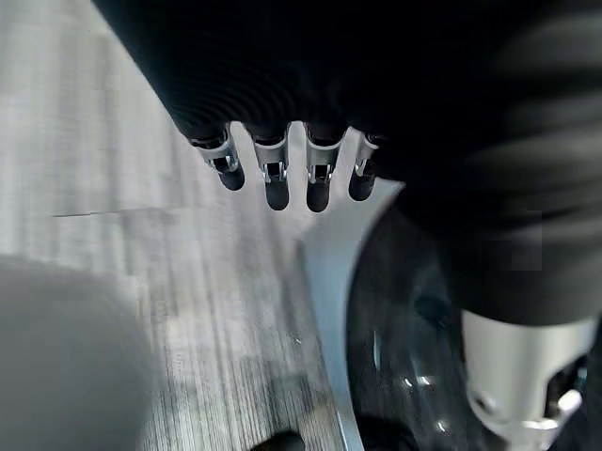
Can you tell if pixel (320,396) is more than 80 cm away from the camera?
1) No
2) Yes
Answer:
1)
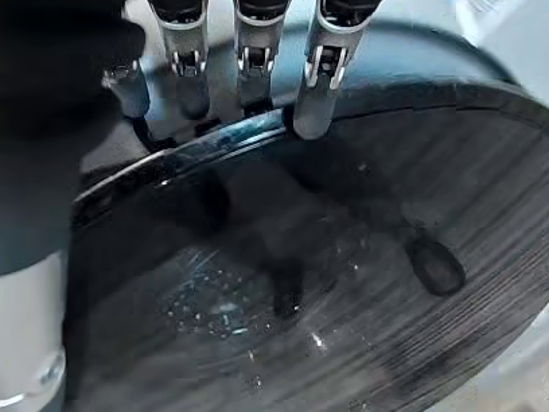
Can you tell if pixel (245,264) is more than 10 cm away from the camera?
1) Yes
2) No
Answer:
1)
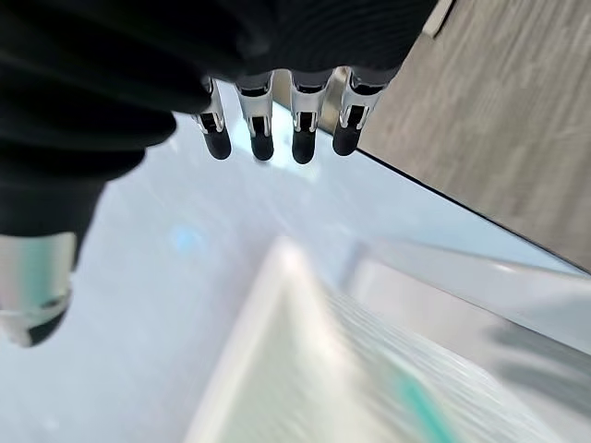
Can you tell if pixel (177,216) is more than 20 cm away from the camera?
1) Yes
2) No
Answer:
1)
